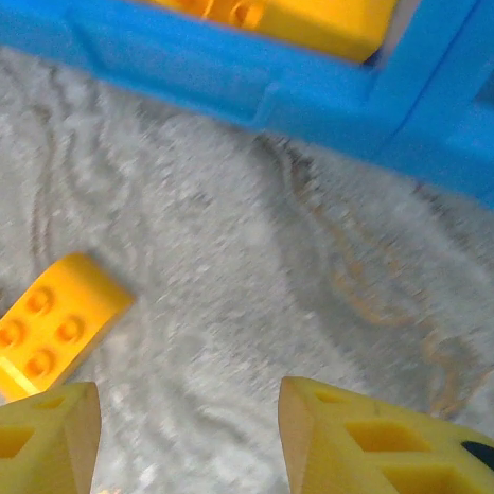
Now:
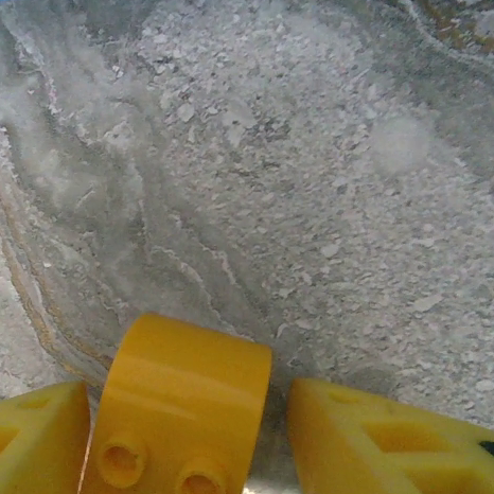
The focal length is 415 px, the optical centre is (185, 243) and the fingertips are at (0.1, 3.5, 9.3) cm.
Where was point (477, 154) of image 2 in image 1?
[287, 253]
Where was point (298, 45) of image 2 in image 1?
[233, 166]
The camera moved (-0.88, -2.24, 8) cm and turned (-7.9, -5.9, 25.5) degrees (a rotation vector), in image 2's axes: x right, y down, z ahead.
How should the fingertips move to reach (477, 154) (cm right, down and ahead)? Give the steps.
In image 1: (287, 253)
Lens distortion: small
Without the rotation = (287, 253) rotated by (7.9, 5.9, -25.5) degrees = (315, 140)
Shift in x = 315 - 477 = -162 px
Pixels from centre = 315 - 185 = 130 px
Depth = (focal length · move right - pixels from centre · move ahead) / shift = (415 · (-0.88) - 130 · 8) / (-162) = (-365.2 - 1040) / (-162) = -1405.2 / (-162) = 8.7 cm
Right of the camera = (x - centre x) · depth / focal length = (477 - 185) · 8.7 / 415 = 6.1 cm
Down from the camera = (y - centre y) · depth / focal length = (154 - 243) · 8.7 / 415 = -1.9 cm
Offset = (right, down, depth) - fingertips = (6.1, -1.9, 8.7) - (0.1, 3.5, 9.3) = (6.0, -5.4, -0.6) cm
Between the fingers? no
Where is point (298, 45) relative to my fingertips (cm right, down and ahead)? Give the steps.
In image 1: (233, 166)
Lens distortion: small
Without the rotation = (233, 166) rotated by (7.9, 5.9, -25.5) degrees = (225, 82)
Shift in x = 225 - 298 = -73 px
Pixels from centre = 225 - 185 = 40 px
Depth = (focal length · move right - pixels from centre · move ahead) / shift = (415 · (-0.88) - 40 · 8) / (-73) = (-365.2 - 320) / (-73) = -685.2 / (-73) = 9.4 cm
Right of the camera = (x - centre x) · depth / focal length = (298 - 185) · 9.4 / 415 = 2.6 cm
Down from the camera = (y - centre y) · depth / focal length = (45 - 243) · 9.4 / 415 = -4.5 cm
Offset = (right, down, depth) - fingertips = (2.6, -4.5, 9.4) - (0.1, 3.5, 9.3) = (2.5, -8.0, 0.1) cm
Between the fingers? no
